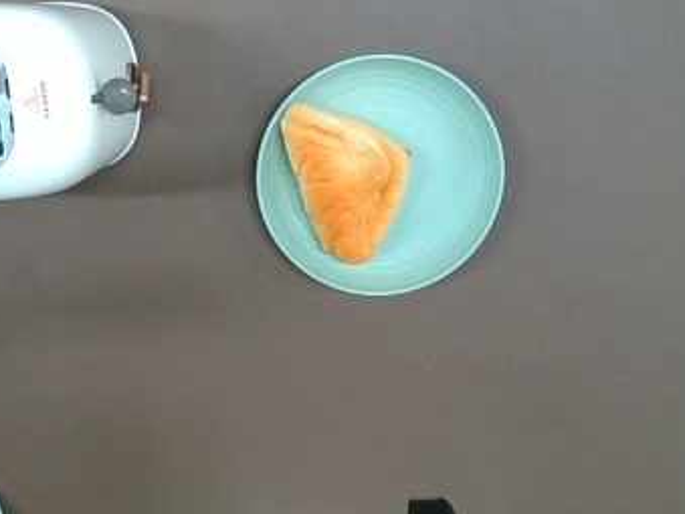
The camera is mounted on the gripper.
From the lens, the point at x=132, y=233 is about 670 mm away.
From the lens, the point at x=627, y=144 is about 666 mm away.
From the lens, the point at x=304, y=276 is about 686 mm away.
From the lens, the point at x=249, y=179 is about 660 mm away.
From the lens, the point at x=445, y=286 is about 694 mm away.
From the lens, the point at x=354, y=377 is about 714 mm away.
